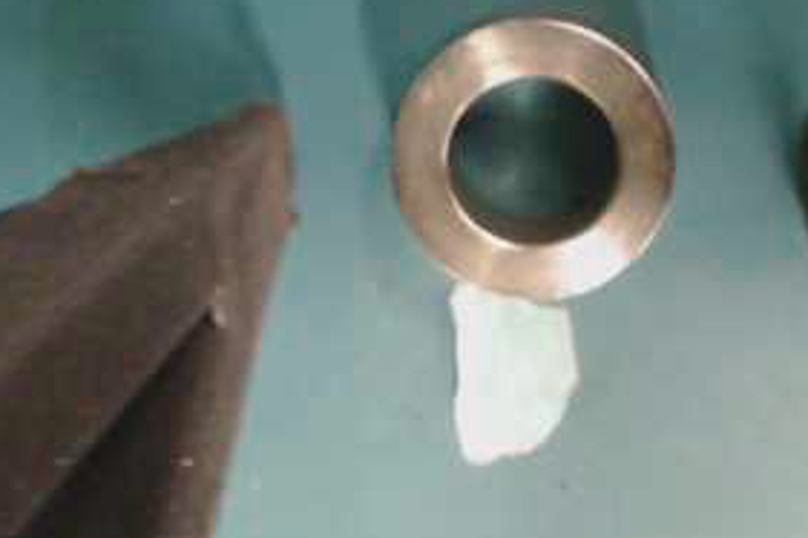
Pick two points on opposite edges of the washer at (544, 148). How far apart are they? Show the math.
Physical size: about 2.4 cm
Endpoints: (437, 256), (635, 59)
Size in pixels = sqrt((635 - 437)^2 + (256 - 59)^2) = 279 px
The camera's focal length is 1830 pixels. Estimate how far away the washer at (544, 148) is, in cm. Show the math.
Distance = focal length * physical size / size in pixels = 1830 * 2.4 / 279 = 15.7 cm
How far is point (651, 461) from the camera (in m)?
0.169
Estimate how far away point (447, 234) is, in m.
0.156
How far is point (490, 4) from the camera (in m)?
0.160
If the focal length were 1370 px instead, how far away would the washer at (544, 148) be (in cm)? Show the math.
Distance = focal length * physical size / size in pixels = 1370 * 2.4 / 279 = 11.8 cm
